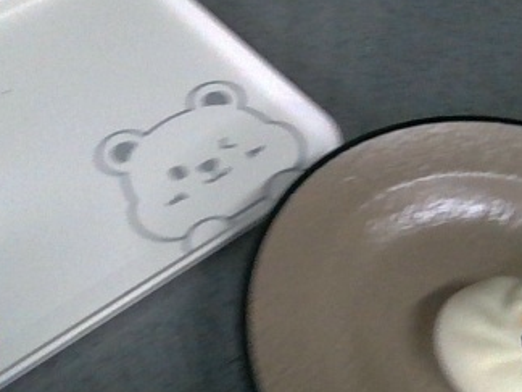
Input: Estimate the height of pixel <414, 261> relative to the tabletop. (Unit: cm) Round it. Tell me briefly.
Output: Its height is 2 cm.
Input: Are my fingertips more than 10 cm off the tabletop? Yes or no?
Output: Yes.
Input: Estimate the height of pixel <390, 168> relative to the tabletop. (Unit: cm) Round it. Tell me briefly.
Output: Its height is 4 cm.
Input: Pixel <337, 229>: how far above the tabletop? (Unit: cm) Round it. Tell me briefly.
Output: It's 4 cm up.
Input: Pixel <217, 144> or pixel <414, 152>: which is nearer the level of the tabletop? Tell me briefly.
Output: Pixel <217, 144> is lower.
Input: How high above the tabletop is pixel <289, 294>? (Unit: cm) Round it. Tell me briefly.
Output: Its height is 4 cm.
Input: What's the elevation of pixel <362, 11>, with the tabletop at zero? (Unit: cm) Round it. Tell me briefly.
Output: It's 0 cm up.
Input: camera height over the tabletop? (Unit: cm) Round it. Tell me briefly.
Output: The camera is at 29 cm.
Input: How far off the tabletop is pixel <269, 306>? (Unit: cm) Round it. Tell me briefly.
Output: Its height is 5 cm.
